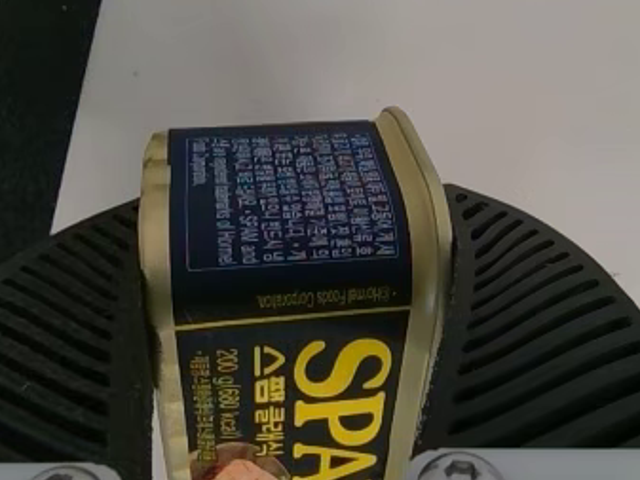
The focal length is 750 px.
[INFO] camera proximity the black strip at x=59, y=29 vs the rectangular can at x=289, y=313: The rectangular can.
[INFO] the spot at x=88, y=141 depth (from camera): 20 cm.
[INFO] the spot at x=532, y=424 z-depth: 8 cm.
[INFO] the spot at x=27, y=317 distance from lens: 10 cm.
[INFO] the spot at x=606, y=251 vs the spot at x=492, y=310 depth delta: 15 cm.
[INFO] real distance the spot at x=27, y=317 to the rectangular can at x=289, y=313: 3 cm.
